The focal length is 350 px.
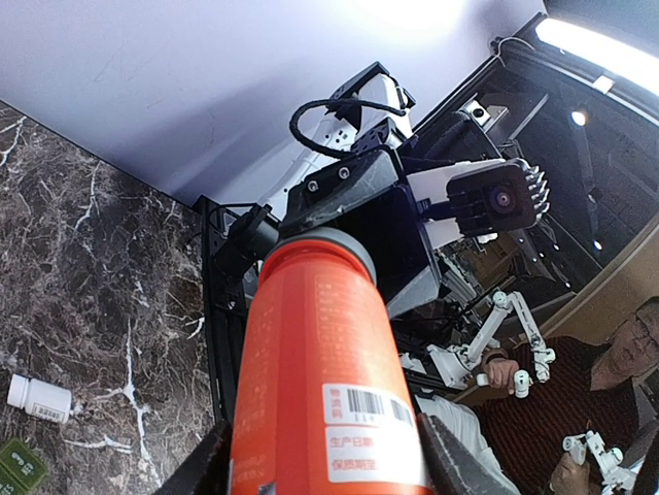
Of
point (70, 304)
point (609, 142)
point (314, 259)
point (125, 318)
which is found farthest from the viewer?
point (609, 142)

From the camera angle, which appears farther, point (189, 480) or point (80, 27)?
point (80, 27)

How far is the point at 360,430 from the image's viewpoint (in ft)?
0.220

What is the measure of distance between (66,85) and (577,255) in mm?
5406

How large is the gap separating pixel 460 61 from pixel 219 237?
2.151 feet

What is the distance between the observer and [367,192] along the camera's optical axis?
0.173 m

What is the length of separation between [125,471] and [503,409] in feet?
3.478

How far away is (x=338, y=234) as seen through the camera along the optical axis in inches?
5.68

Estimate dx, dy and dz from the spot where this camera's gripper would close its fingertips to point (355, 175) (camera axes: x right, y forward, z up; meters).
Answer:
(0.015, 0.083, 0.091)

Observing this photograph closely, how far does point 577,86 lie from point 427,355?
0.847 meters

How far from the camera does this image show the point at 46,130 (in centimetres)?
46.8

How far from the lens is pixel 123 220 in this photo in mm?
499

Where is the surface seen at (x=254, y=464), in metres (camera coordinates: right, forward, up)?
(-0.014, 0.064, -0.045)

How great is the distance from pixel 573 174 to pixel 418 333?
288.0cm

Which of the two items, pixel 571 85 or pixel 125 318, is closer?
pixel 125 318

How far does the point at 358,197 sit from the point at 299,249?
0.156ft

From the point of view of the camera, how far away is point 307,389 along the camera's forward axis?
0.251 ft

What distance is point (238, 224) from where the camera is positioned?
0.547 meters

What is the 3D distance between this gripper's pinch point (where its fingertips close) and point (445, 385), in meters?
1.027

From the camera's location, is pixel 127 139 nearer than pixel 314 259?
No

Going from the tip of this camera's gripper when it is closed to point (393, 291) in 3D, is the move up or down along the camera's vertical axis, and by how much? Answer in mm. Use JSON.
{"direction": "up", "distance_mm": 32}

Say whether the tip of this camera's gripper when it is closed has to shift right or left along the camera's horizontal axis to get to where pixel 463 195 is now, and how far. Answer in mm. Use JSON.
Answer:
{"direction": "right", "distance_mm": 75}

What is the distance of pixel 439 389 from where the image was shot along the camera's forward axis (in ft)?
3.171

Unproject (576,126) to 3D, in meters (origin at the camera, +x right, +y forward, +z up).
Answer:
(2.945, 3.168, 1.417)

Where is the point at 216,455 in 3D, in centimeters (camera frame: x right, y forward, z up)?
(-2.5, 7.4, -5.0)

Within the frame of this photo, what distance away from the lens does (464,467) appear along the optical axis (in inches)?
2.45

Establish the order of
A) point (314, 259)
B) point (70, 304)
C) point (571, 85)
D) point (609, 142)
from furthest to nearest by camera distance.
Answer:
point (609, 142) → point (571, 85) → point (70, 304) → point (314, 259)
